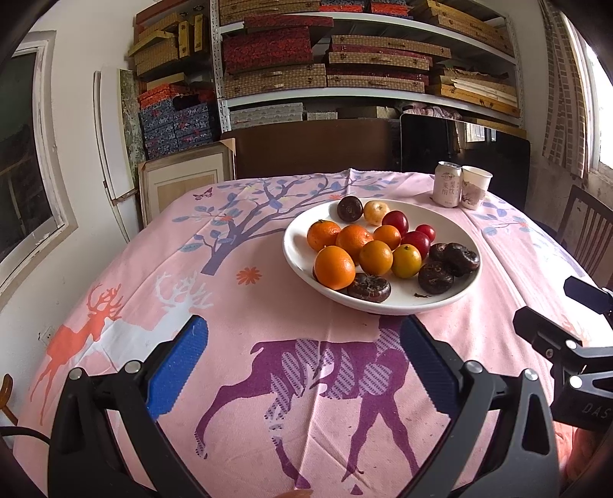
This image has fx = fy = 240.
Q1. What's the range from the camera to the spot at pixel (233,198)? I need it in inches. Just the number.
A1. 20.9

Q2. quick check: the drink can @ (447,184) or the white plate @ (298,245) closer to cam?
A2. white plate

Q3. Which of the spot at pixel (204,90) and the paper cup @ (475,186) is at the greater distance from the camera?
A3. spot at pixel (204,90)

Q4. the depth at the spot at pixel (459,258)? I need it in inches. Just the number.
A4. 8.3

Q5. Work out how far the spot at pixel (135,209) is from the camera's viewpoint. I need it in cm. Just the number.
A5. 120.6

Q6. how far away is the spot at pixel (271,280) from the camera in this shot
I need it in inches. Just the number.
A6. 10.9

